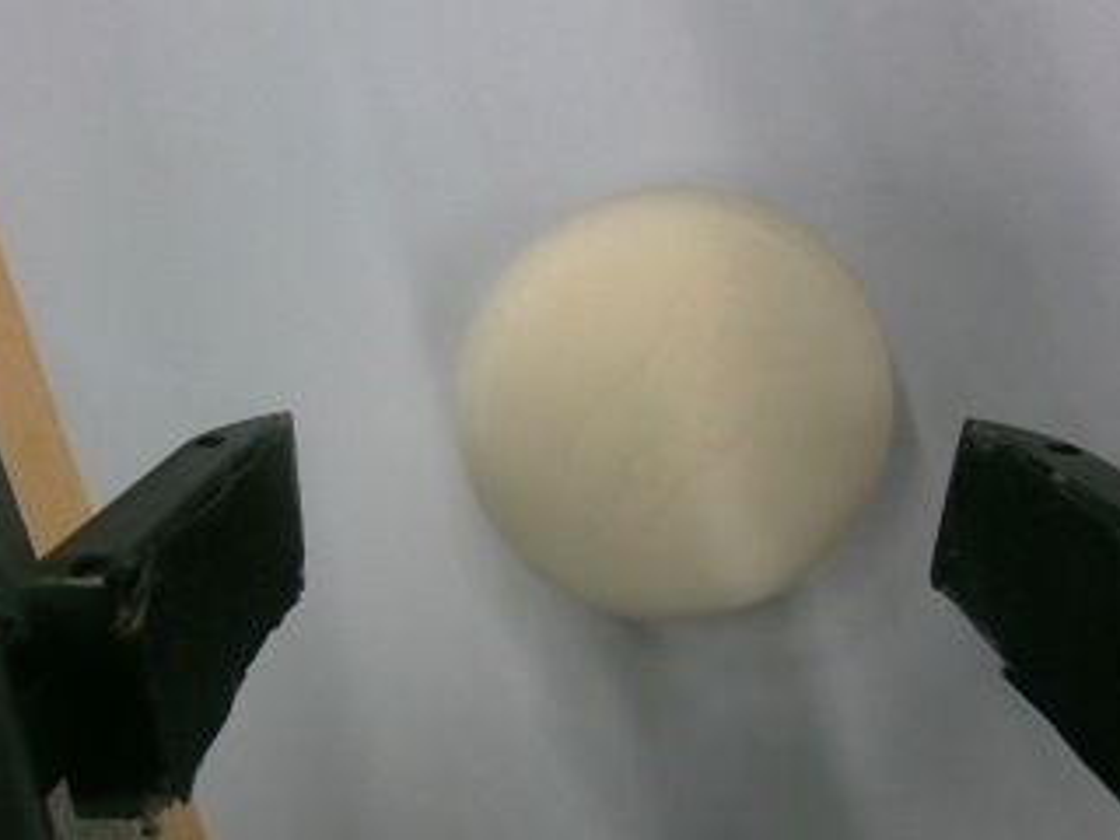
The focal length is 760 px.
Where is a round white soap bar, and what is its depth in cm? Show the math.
Location: (680, 376)
Opposite edges: (520, 555), (825, 251)
Span in pixels = √((825 - 520)² + (555 - 251)²) = 431 px
Actual span ≈ 6.2 cm
Distance from the camera = focal length · actual span / span in pixels = 760 · 6.2 / 431 = 10.9 cm
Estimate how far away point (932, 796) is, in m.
0.144
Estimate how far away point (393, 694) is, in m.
0.154
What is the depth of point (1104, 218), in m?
0.134
